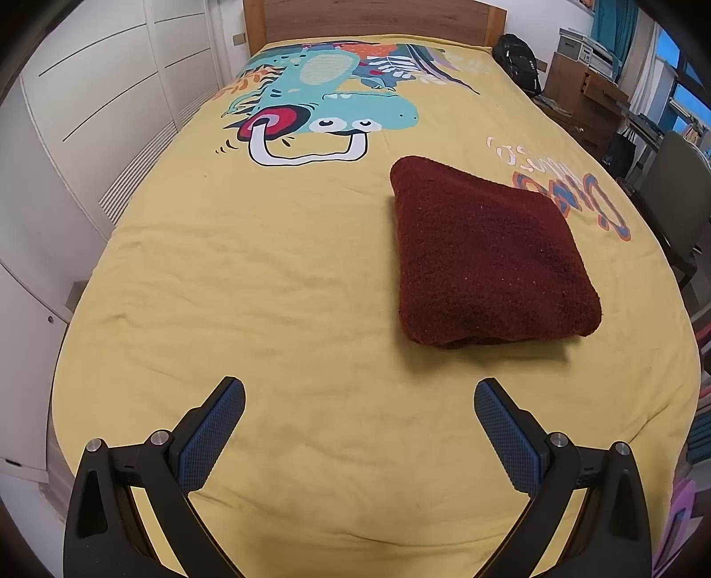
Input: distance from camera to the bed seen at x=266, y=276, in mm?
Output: Estimated at 335 millimeters.
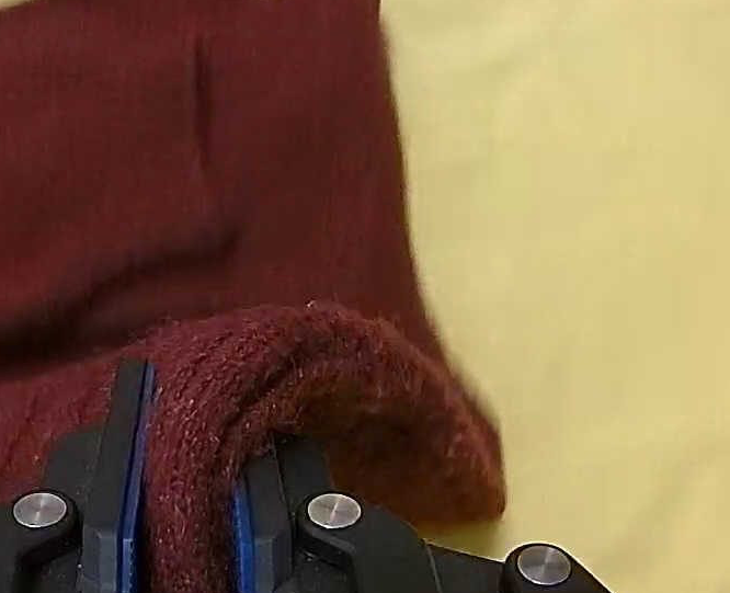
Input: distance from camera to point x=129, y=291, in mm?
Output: Estimated at 258 millimeters.
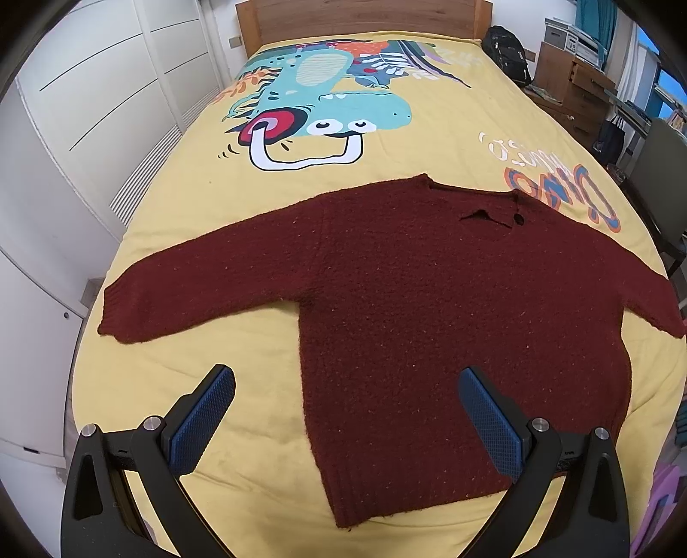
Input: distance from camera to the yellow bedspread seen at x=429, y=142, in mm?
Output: Estimated at 490 millimeters.
